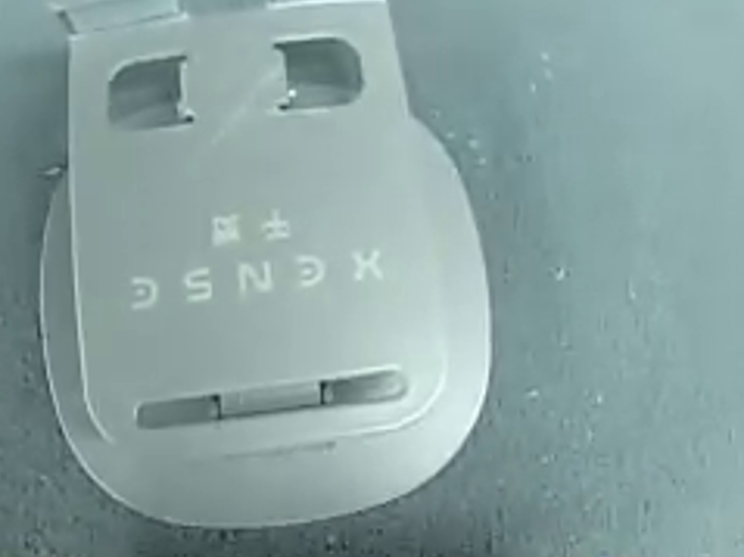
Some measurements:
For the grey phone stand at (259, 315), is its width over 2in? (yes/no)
Yes.
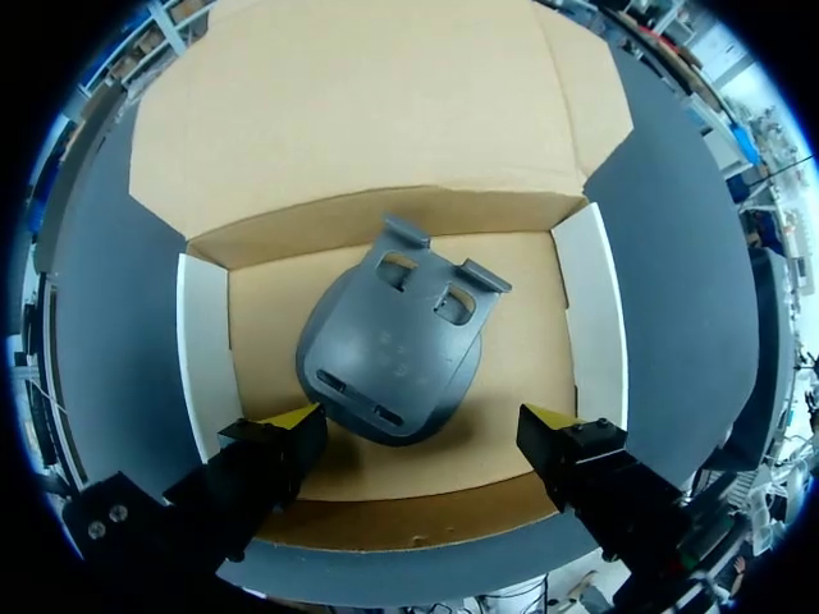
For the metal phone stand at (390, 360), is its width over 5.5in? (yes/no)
No.
